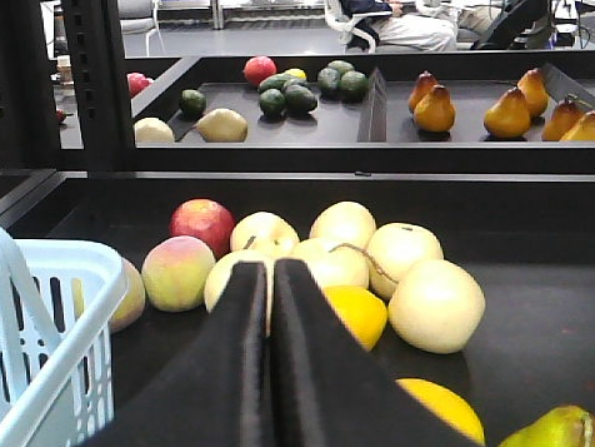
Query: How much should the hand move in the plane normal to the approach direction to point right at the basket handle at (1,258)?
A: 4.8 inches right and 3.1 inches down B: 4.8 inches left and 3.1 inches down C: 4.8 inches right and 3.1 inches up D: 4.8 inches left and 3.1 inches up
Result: B: 4.8 inches left and 3.1 inches down
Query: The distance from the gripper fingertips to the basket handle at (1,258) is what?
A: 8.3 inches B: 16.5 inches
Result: A: 8.3 inches
